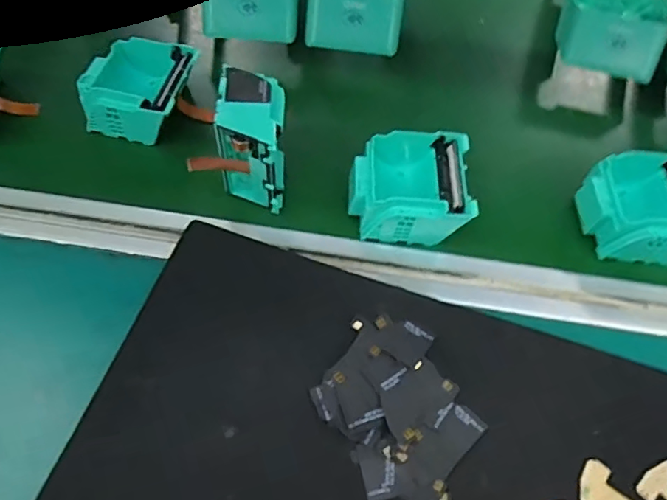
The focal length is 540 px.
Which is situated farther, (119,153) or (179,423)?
(119,153)

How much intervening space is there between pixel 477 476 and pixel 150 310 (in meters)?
0.21

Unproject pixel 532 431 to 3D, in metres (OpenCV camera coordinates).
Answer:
(0.112, 0.103, 0.302)

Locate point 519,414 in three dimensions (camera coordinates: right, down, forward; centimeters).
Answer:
(10.7, 9.4, 30.7)

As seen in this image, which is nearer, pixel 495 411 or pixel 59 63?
pixel 495 411

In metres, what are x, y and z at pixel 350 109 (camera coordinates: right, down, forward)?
(0.014, -0.117, 0.447)

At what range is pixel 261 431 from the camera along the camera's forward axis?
0.29 meters

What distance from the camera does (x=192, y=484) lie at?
0.28 meters

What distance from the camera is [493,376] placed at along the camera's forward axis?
1.040ft

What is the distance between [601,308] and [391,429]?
0.572 ft

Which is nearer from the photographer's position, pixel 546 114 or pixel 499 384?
pixel 499 384

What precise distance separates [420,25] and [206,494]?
17.42 inches

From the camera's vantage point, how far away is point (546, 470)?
0.957ft

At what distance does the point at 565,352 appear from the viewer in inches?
12.87

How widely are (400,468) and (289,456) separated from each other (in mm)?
60

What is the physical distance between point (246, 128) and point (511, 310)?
20.7 cm

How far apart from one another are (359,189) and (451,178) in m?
0.07

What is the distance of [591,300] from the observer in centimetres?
36.4

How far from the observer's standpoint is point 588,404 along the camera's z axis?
1.026 feet

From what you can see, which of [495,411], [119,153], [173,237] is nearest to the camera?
[495,411]

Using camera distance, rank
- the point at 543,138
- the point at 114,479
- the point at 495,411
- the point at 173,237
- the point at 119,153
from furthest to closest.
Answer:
the point at 543,138
the point at 119,153
the point at 173,237
the point at 495,411
the point at 114,479

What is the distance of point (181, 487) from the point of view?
274mm

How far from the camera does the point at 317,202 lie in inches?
15.47
